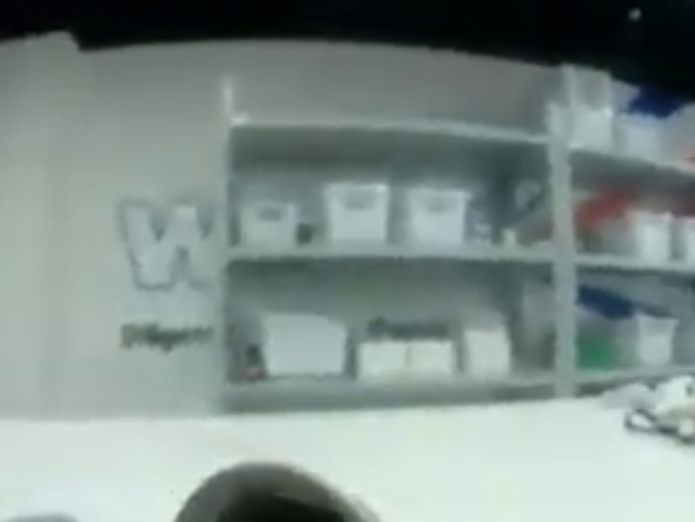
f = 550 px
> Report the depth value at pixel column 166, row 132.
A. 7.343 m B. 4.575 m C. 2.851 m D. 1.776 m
C.
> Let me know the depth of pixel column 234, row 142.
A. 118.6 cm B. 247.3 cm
B.
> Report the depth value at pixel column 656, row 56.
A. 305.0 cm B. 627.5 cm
A.
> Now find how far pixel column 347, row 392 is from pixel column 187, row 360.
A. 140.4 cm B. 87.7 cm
B.
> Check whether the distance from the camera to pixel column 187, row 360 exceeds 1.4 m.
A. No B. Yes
B.
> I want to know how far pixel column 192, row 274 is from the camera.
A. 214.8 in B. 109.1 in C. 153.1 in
B.
